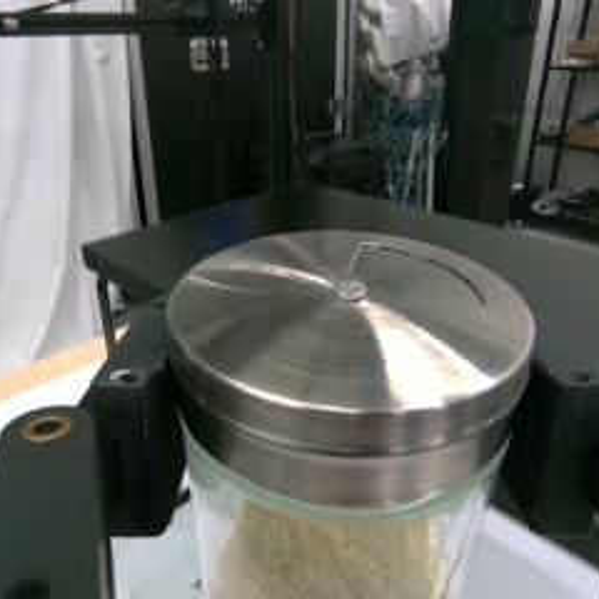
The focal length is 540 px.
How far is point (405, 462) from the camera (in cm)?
6.5
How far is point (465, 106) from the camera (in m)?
2.260
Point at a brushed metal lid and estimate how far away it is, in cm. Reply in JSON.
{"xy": [350, 338], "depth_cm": 7.4}
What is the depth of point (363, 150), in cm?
208.4
